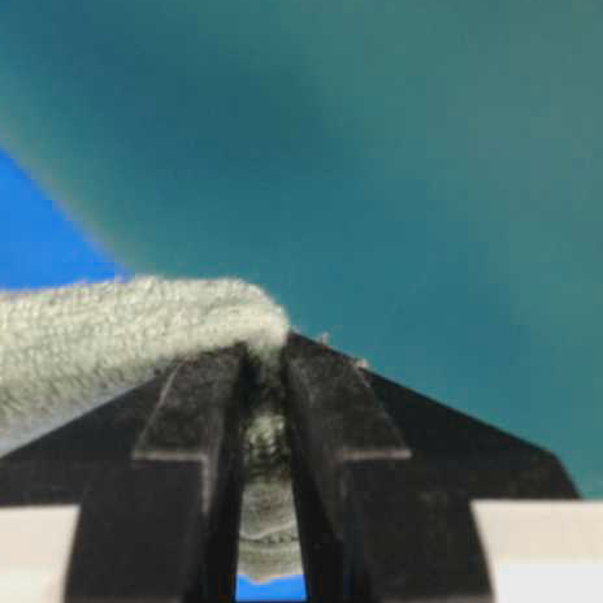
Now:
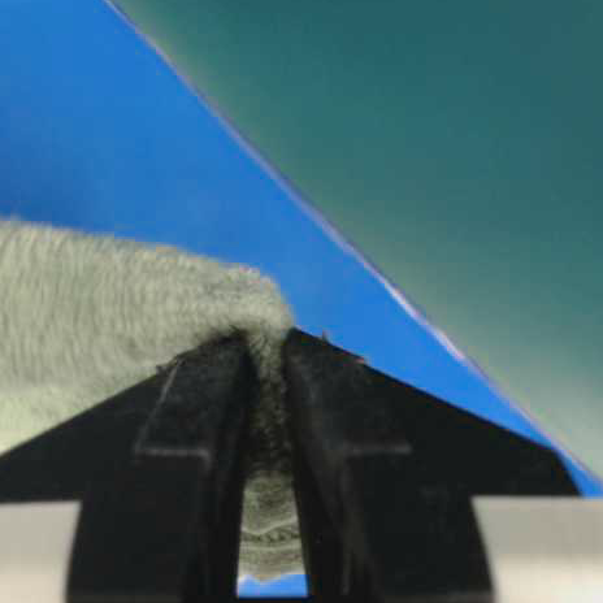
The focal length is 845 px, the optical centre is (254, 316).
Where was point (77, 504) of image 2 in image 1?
on the gripper
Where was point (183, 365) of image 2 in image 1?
on the gripper
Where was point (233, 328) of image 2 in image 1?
moved
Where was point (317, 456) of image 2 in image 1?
on the gripper
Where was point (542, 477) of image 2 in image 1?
on the gripper
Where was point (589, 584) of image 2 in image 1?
on the gripper
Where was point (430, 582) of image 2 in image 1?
on the gripper
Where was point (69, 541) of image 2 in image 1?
on the gripper
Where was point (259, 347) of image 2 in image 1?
moved
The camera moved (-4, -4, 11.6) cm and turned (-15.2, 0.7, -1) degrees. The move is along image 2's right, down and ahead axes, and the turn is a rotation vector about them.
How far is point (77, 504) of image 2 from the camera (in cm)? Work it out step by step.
In image 1: it moves with the camera, so can't triangulate
Estimated depth ≈ 8.0 cm
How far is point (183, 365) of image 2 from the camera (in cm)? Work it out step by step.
In image 1: it moves with the camera, so can't triangulate
Estimated depth ≈ 12.6 cm
